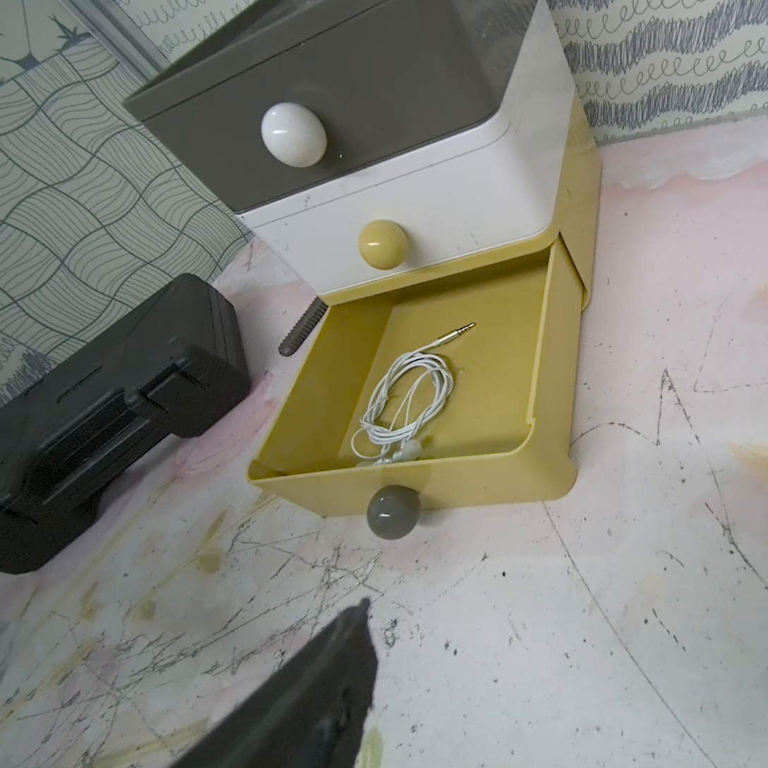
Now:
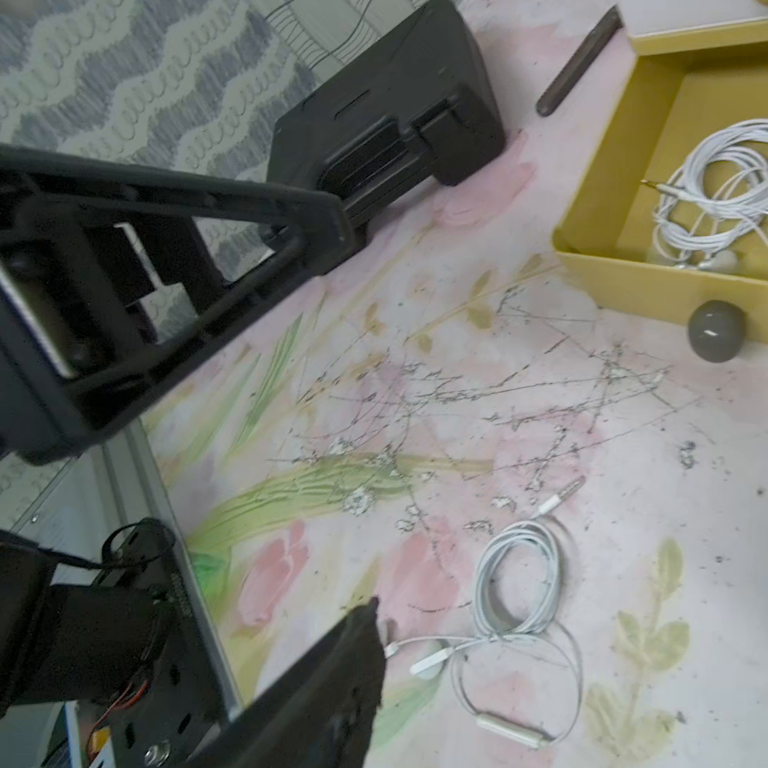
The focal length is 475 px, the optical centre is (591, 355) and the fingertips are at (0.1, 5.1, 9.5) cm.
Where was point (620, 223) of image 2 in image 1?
[341, 434]
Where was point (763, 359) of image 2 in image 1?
[448, 522]
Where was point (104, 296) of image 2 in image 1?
out of view
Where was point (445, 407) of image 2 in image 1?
[161, 677]
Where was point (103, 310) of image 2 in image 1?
out of view
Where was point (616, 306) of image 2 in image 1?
[331, 513]
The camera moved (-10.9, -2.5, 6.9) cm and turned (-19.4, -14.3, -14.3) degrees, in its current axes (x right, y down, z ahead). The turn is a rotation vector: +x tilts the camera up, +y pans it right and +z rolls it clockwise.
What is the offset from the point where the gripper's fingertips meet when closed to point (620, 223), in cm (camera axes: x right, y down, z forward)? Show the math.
Same point in image 1: (341, 434)
Lens distortion: small
Corrected for the turn = (341, 434) rotated by (19.4, 14.3, 14.3) degrees = (482, 227)
Disparity in x = 482 - 620 = -138 px
Pixels from centre = 482 - 591 = -109 px
Depth = (focal length × move right - pixels from centre × move ahead) / disparity = (475 × (-10.9) - (-109) × 6.9) / (-138) = (-5177.5 - (-752.1)) / (-138) = -4425.4 / (-138) = 32.1 cm
Right of the camera ≈ 1.9 cm
Down from the camera ≈ -8.3 cm
Offset = (right, down, depth) - fingertips = (1.9, -8.3, 32.1) - (0.1, 5.1, 9.5) = (1.8, -13.4, 22.6) cm
Is that point where the fingertips would close? no
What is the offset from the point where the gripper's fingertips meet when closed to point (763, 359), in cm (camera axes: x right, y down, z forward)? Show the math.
Same point in image 1: (448, 522)
Lens distortion: small
Corrected for the turn = (448, 522) rotated by (19.4, 14.3, 14.3) degrees = (560, 330)
Disparity in x = 560 - 763 = -203 px
Pixels from centre = 560 - 591 = -31 px
Depth = (focal length × move right - pixels from centre × move ahead) / disparity = (475 × (-10.9) - (-31) × 6.9) / (-203) = (-5177.5 - (-213.9)) / (-203) = -4963.6 / (-203) = 24.5 cm
Right of the camera = (x - centre x) × depth / focal length = (763 - 591) × 24.5 / 475 = 8.9 cm
Down from the camera = (y - centre y) × depth / focal length = (359 - 355) × 24.5 / 475 = 0.2 cm
Offset = (right, down, depth) - fingertips = (8.9, 0.2, 24.5) - (0.1, 5.1, 9.5) = (8.8, -4.9, 15.0) cm
Is that point where the fingertips would close? no
